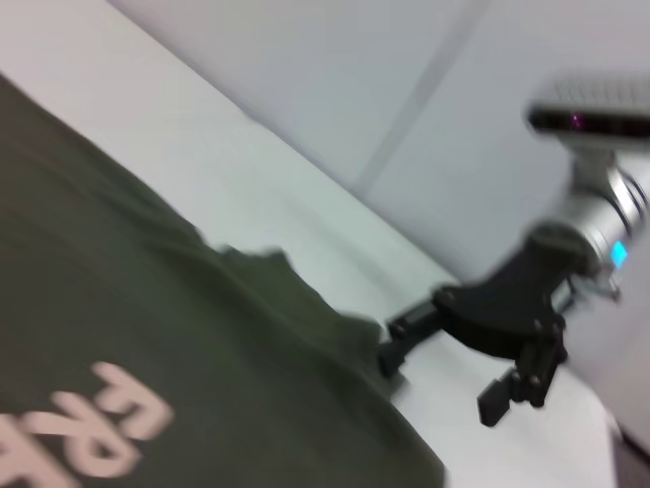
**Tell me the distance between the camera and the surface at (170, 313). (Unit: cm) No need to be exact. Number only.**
42

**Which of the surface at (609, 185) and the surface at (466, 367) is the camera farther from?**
surface at (466, 367)

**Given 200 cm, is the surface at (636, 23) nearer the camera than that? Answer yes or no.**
Yes

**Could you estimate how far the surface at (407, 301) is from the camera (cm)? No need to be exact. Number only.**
67

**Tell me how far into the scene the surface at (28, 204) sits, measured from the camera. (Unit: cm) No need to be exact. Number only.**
43

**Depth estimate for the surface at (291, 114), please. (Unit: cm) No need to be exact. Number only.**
86

